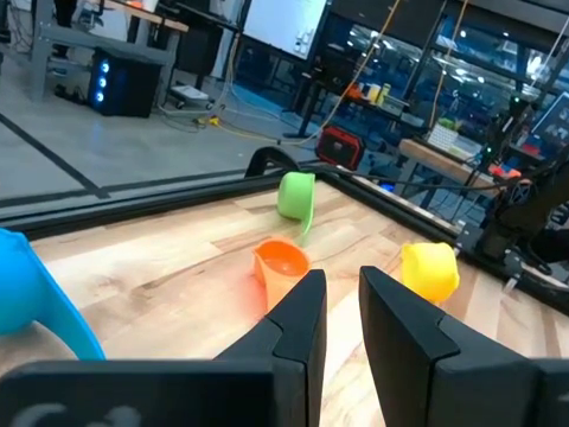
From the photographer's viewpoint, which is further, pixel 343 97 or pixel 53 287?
pixel 343 97

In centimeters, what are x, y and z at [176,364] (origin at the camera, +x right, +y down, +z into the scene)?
(-1.0, 1.4, 3.6)

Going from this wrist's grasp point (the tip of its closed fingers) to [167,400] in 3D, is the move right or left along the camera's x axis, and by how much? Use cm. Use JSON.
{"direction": "left", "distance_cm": 2.7}

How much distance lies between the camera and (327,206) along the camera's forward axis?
68.8cm

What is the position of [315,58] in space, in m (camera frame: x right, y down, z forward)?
(0.323, -1.573, 3.900)

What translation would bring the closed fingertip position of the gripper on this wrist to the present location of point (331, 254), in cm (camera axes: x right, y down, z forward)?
(4.9, 3.6, 41.7)

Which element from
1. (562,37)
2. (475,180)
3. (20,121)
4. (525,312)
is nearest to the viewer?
(525,312)

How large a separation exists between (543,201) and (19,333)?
2.140ft

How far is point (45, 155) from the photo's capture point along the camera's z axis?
7.827 feet

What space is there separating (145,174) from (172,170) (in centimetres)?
25.1

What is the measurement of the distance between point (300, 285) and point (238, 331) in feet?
0.855

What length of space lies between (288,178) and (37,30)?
334.6 cm

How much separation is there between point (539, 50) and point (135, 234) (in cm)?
454.2

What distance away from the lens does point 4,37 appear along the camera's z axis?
11.308ft

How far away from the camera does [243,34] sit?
4165mm

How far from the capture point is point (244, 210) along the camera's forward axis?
21.90 inches

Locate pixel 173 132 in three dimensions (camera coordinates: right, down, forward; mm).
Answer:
(-1015, -747, 3600)

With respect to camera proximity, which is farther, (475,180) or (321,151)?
(321,151)

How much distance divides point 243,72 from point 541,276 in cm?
434.7

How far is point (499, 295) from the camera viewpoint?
598 mm

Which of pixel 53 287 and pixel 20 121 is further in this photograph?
pixel 20 121

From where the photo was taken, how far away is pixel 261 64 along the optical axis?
4448mm

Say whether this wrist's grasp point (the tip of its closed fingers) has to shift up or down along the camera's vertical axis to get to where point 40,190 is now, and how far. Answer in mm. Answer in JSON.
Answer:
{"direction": "up", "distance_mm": 139}

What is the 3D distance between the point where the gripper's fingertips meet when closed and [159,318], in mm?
249

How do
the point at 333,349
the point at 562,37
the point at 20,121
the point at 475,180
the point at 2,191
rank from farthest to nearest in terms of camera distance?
the point at 562,37
the point at 20,121
the point at 2,191
the point at 475,180
the point at 333,349

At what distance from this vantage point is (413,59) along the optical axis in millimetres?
3884

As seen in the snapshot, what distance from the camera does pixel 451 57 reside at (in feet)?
12.702
